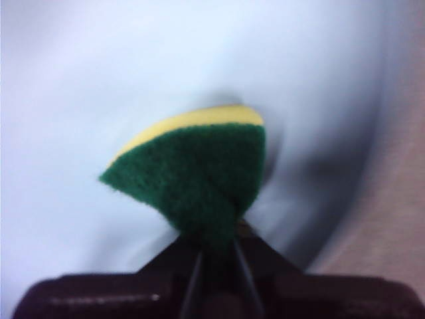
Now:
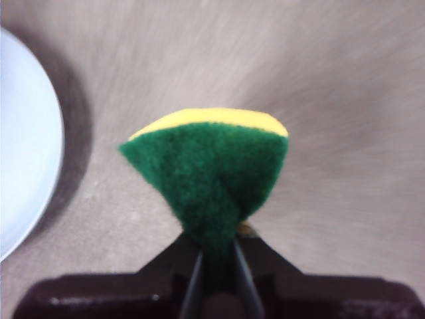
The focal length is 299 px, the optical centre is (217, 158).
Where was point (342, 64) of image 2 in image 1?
out of view
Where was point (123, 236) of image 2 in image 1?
hidden
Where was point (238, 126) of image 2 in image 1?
moved
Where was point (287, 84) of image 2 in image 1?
[397, 119]
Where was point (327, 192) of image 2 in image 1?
[403, 214]
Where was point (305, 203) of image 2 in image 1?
[384, 216]
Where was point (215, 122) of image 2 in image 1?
moved
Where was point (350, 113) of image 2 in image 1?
out of view
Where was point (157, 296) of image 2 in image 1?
on the gripper
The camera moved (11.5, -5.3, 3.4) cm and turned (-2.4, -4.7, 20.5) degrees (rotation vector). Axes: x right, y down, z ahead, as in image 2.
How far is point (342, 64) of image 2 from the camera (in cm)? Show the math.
Match in image 1: out of view, so can't triangulate
Depth ≈ 24.4 cm
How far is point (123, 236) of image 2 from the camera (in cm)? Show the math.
Match in image 1: hidden, so can't triangulate
Depth ≈ 22.2 cm
